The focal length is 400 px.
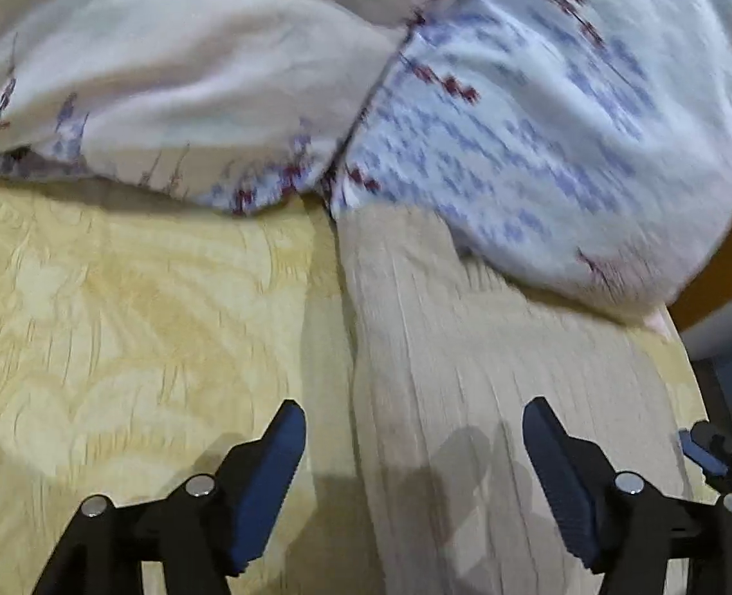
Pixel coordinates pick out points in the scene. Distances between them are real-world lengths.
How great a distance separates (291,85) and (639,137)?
18.9 centimetres

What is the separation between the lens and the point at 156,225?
0.544 feet

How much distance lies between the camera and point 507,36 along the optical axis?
5.92 inches

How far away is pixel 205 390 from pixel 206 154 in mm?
97

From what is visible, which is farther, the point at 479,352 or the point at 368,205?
the point at 368,205

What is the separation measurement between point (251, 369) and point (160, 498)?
0.065 meters

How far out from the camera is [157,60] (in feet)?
0.379

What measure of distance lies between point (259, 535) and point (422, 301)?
0.125 metres

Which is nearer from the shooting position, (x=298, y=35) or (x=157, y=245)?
(x=298, y=35)

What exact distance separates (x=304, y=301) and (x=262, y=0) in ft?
0.448

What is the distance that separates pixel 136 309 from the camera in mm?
142

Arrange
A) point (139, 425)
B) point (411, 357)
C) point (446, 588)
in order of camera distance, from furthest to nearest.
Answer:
point (411, 357), point (139, 425), point (446, 588)

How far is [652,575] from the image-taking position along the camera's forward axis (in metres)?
0.040

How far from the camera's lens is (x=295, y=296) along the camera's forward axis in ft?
0.603

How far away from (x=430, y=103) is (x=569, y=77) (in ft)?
0.243

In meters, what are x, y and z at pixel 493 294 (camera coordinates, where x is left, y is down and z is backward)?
(-0.074, -0.002, -0.222)

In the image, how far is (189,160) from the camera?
15.3cm

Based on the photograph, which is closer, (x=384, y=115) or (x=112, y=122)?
(x=112, y=122)

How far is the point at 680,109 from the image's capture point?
166 millimetres

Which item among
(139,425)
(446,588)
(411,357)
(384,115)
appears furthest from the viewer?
(384,115)

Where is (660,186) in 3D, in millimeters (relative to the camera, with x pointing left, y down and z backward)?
(-187, -75, -195)

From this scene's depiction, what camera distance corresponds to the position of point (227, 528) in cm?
6.5

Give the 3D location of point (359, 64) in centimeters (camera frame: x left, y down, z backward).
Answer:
(0.6, -11.1, -16.5)
